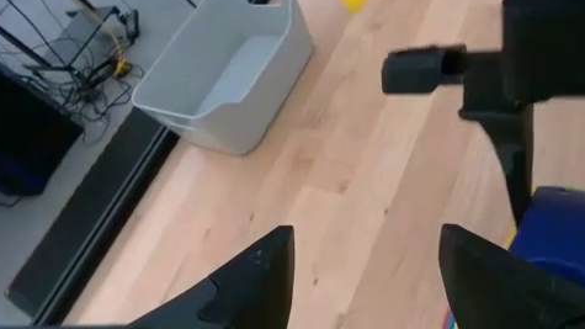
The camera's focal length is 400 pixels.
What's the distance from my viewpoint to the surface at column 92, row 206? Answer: approx. 174.6 cm
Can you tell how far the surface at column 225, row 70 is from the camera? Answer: approx. 54.8 cm
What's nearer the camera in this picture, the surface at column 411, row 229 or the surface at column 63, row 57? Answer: the surface at column 411, row 229
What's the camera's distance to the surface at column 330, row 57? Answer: approx. 47.4 cm
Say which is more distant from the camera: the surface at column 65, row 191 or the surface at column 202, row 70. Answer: the surface at column 65, row 191
